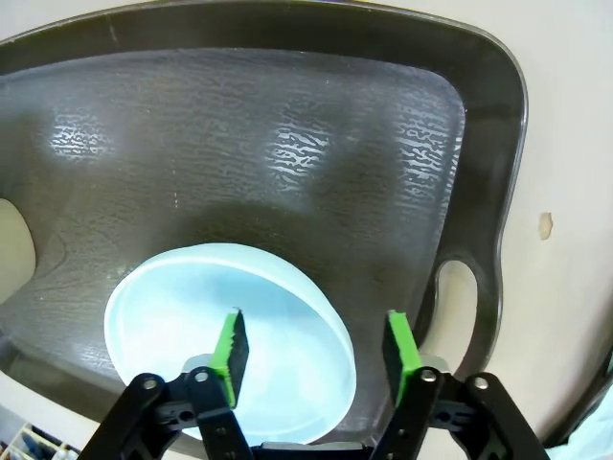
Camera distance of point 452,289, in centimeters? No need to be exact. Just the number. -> 17
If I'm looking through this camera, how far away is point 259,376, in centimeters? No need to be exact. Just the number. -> 16
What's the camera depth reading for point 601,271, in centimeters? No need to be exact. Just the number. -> 16
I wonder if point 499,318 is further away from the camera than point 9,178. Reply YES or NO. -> NO.
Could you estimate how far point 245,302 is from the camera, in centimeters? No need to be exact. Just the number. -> 16
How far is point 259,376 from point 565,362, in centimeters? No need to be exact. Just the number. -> 21
